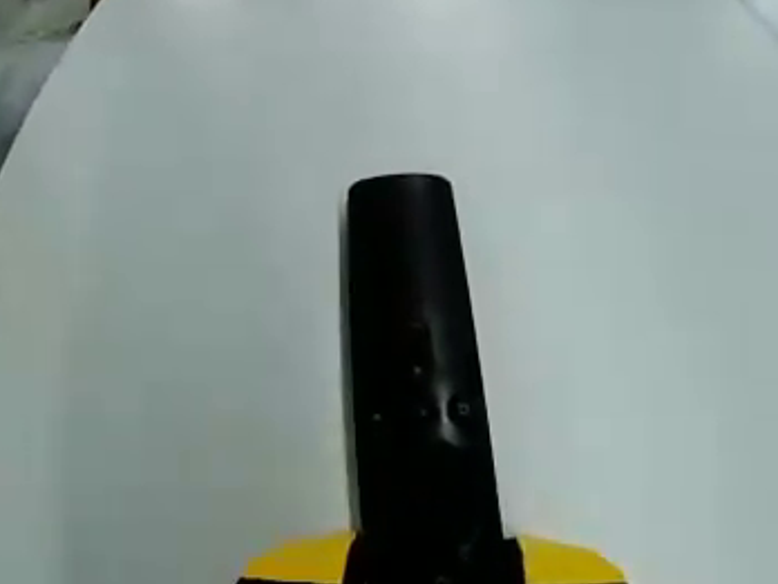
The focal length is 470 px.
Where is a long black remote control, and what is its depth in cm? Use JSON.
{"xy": [430, 511], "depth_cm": 10.9}
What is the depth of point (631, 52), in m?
0.226
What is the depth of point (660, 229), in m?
0.171
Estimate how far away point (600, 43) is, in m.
0.228
